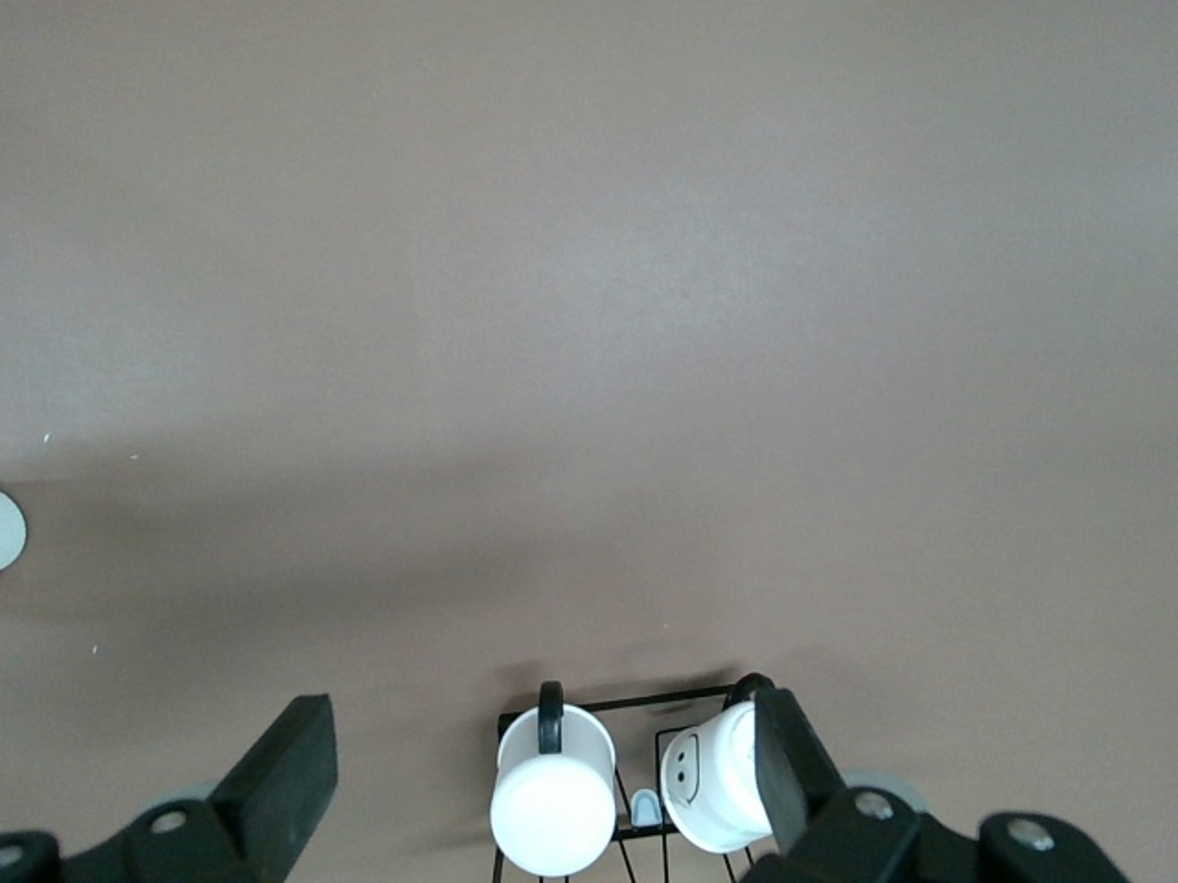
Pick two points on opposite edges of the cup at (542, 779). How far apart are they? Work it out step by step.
True span ~ 8.1 cm
Opposite edges: (497, 779), (612, 779)
Span in pixels = 612 - 497 = 115 px
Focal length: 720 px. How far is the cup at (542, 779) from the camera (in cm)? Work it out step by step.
Depth = focal length * true span / span in pixels = 720 * 8.1 / 115 = 50.7 cm
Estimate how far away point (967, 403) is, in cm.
61.4
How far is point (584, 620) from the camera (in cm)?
62.5
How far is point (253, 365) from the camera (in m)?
0.583
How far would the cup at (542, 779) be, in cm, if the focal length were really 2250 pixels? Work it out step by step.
Depth = focal length * true span / span in pixels = 2250 * 8.1 / 115 = 158.5 cm
